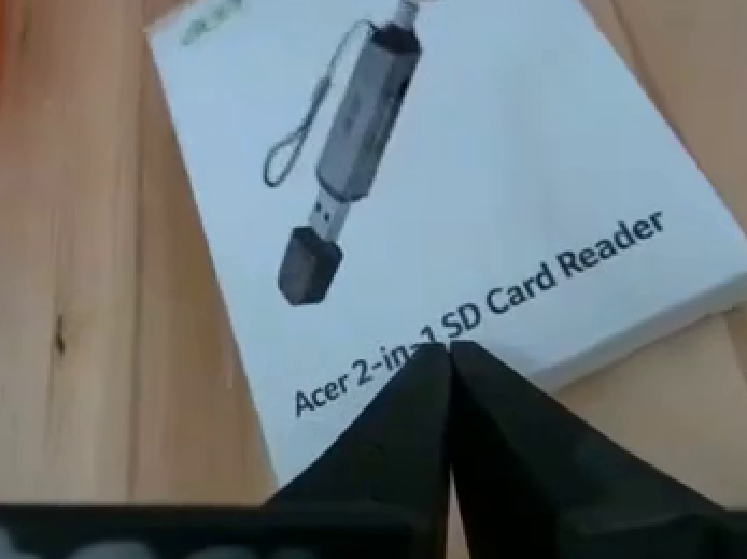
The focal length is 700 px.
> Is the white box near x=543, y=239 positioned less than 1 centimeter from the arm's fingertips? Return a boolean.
False
